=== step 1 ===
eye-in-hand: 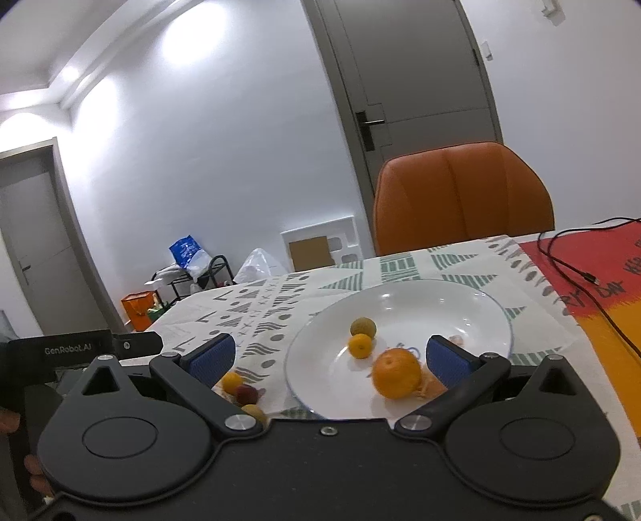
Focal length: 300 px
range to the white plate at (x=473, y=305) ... 274 millimetres.
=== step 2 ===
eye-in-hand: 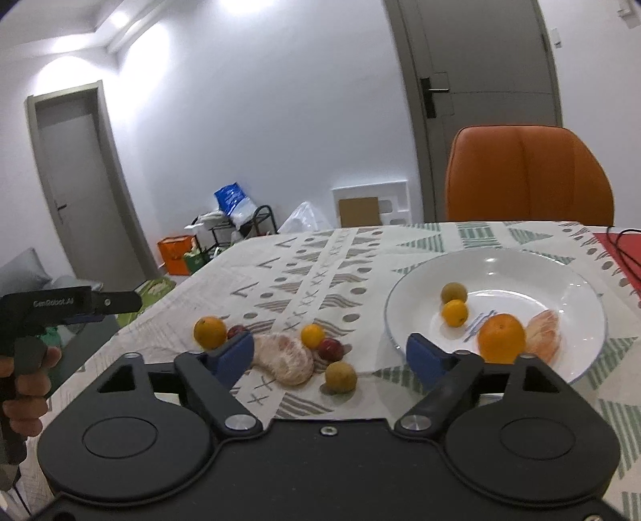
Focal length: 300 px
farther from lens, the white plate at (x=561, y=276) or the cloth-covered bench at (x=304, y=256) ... The cloth-covered bench.
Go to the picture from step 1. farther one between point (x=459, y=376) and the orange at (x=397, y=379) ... The orange at (x=397, y=379).
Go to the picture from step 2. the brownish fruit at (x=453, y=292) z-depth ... 279 millimetres.
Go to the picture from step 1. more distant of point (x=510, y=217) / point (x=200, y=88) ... Point (x=200, y=88).
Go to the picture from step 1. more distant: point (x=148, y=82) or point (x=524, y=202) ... Point (x=148, y=82).
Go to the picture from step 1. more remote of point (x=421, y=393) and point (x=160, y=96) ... Point (x=160, y=96).
